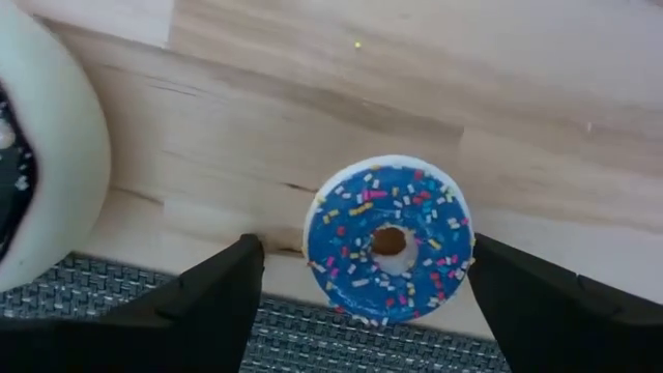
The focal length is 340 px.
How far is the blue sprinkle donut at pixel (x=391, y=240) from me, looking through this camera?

9.7 cm from the camera.

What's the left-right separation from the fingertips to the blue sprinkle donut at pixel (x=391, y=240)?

My estimate is 0.6 cm right.

